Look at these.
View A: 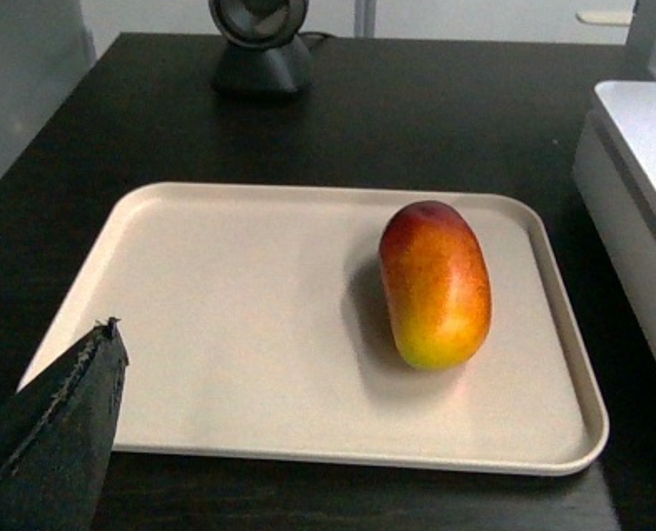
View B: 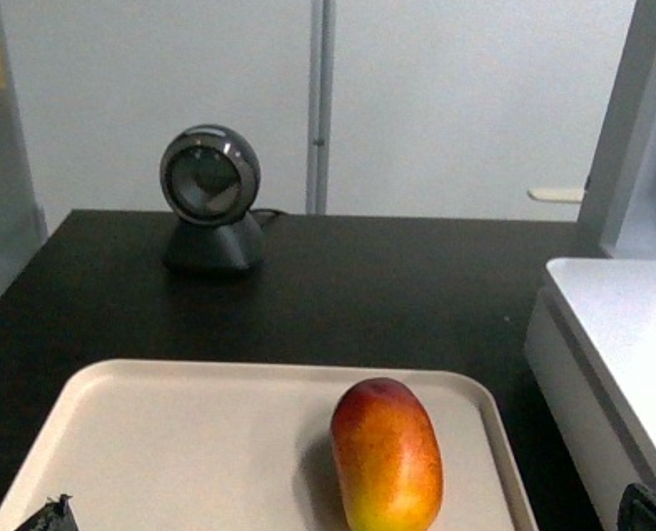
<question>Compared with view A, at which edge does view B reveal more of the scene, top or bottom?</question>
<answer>top</answer>
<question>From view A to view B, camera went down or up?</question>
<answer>up</answer>
